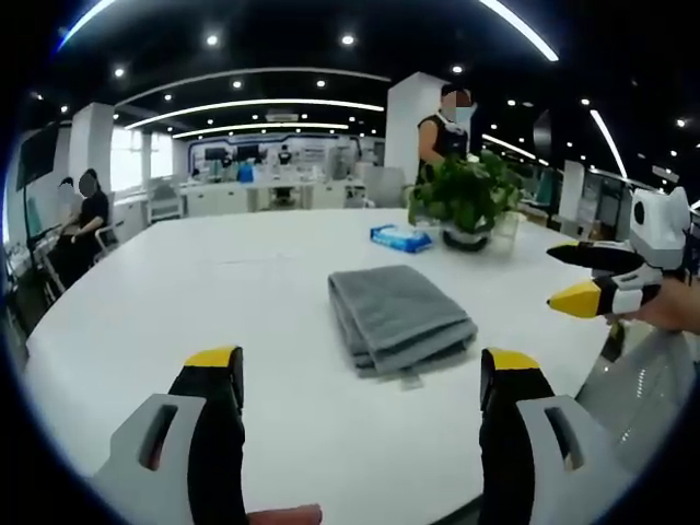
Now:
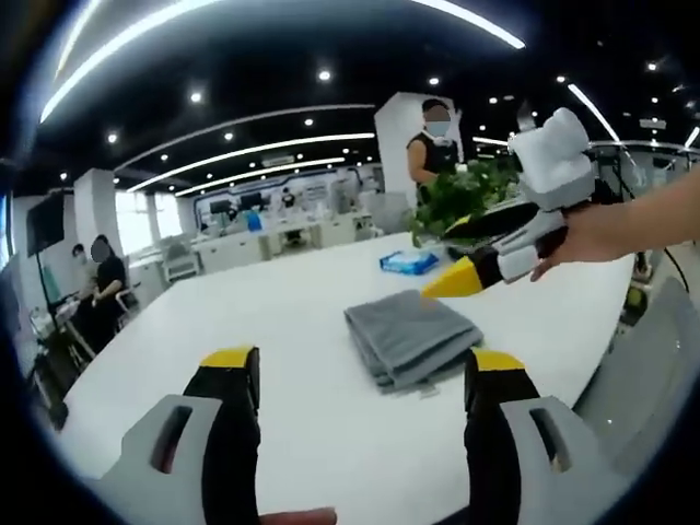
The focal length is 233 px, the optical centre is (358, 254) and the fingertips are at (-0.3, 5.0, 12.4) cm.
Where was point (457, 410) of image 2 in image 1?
[448, 405]
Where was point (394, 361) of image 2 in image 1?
[379, 341]
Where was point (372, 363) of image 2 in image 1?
[353, 340]
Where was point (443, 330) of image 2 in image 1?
[436, 316]
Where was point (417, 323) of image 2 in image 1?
[406, 302]
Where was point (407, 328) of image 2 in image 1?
[395, 307]
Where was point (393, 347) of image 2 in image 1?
[378, 325]
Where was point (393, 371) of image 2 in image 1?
[376, 352]
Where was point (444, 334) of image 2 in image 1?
[437, 320]
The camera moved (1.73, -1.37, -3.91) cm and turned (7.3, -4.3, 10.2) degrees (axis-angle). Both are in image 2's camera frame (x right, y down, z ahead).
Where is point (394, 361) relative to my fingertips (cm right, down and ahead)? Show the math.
Match in image 1: (379, 341)
Lens distortion: small
Without the rotation = (379, 341) rotated by (-7.3, 4.3, -10.2) degrees = (417, 371)
Disparity in x = 417 - 394 = 23 px
Pixels from centre = 417 - 358 = 59 px
Depth = (focal length * move right - pixels from centre * move ahead) / disparity = (233 * 1.73 - 59 * (-3.91)) / 23 = (403.09 - (-230.69)) / 23 = 633.78 / 23 = 27.6 cm
Right of the camera ≈ 4.6 cm
Down from the camera ≈ 13.8 cm
Offset = (right, down, depth) - fingertips = (4.6, 13.8, 27.6) - (-0.3, 5.0, 12.4) = (4.9, 8.8, 15.2) cm
Would the fingertips close on that exact spot? no
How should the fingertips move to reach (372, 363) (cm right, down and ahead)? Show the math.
Match in image 1: (353, 340)
Lens distortion: small
Without the rotation = (353, 340) rotated by (-7.3, 4.3, -10.2) degrees = (390, 374)
Disparity in x = 390 - 372 = 18 px
Pixels from centre = 390 - 358 = 32 px
Depth = (focal length * move right - pixels from centre * move ahead) / disparity = (233 * 1.73 - 32 * (-3.91)) / 18 = (403.09 - (-125.12)) / 18 = 528.21 / 18 = 29.3 cm
Right of the camera ≈ 1.9 cm
Down from the camera ≈ 14.9 cm
Offset = (right, down, depth) - fingertips = (1.9, 14.9, 29.3) - (-0.3, 5.0, 12.4) = (2.2, 9.9, 16.9) cm
Would the fingertips close on that exact spot? no
